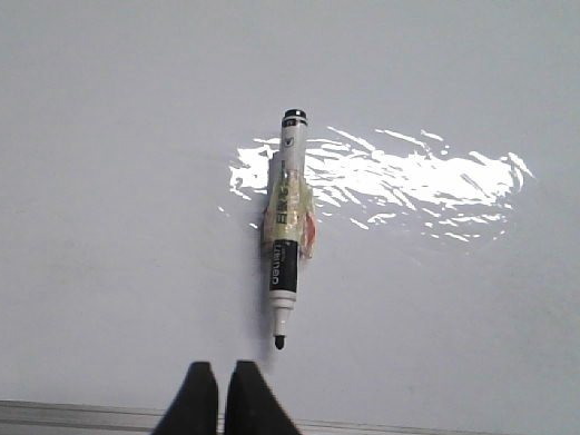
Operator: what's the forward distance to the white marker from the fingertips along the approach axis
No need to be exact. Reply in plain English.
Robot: Projected onto the approach axis, the distance from the fingertips to the white marker comes to 190 millimetres.
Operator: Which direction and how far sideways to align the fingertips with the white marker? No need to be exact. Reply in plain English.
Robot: The horizontal offset in the image from the tool tip to the white marker is 37 millimetres right.
